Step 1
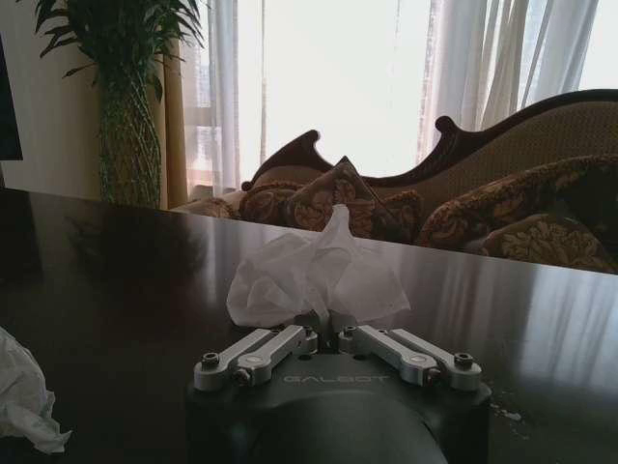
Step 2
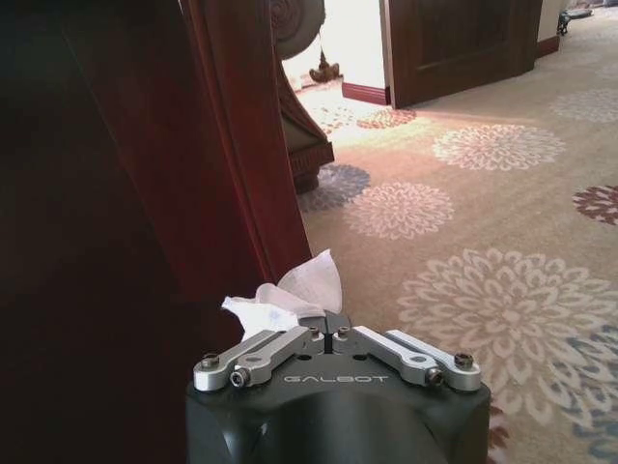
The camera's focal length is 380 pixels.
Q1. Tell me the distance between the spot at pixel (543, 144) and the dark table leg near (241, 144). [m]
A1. The distance of the spot at pixel (543, 144) from the dark table leg near (241, 144) is about 1.29 m.

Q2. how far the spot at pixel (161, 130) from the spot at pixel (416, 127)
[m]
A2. A string stretched from the spot at pixel (161, 130) to the spot at pixel (416, 127) would measure 1.26 m.

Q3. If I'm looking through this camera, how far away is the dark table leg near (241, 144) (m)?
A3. The camera's distance to the dark table leg near (241, 144) comes out to 0.39 m.

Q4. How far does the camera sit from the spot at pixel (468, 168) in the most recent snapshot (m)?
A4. The depth at the spot at pixel (468, 168) in the most recent snapshot is 1.25 m.

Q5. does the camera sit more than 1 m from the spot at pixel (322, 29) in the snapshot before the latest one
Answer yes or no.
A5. Yes.

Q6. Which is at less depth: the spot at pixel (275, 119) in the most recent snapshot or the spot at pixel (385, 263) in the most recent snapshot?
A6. In the depth comparison of the spot at pixel (275, 119) in the most recent snapshot and the spot at pixel (385, 263) in the most recent snapshot, the closer one is the spot at pixel (275, 119) in the most recent snapshot.

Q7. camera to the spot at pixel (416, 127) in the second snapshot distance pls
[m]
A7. Along the camera's viewing axis, the spot at pixel (416, 127) in the second snapshot is 1.66 m out.

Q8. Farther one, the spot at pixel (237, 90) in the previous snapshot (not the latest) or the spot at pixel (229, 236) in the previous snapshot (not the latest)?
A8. Comparing the spot at pixel (237, 90) in the previous snapshot (not the latest) with the spot at pixel (229, 236) in the previous snapshot (not the latest), the object at greater depth is the spot at pixel (237, 90) in the previous snapshot (not the latest).

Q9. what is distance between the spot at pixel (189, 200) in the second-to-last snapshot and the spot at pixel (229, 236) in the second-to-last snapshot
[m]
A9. The distance separating the spot at pixel (189, 200) in the second-to-last snapshot and the spot at pixel (229, 236) in the second-to-last snapshot is roughly 2.35 m.

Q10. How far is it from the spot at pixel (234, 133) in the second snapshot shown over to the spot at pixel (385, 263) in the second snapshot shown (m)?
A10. The Euclidean distance from the spot at pixel (234, 133) in the second snapshot shown to the spot at pixel (385, 263) in the second snapshot shown measures 0.64 m.

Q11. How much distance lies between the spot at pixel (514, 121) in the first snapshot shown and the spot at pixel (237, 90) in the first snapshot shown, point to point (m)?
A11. As the crow flies, the spot at pixel (514, 121) in the first snapshot shown to the spot at pixel (237, 90) in the first snapshot shown is 1.62 m.

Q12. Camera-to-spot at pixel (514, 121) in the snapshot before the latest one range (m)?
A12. The distance between the lens and the spot at pixel (514, 121) in the snapshot before the latest one is 1.38 m.

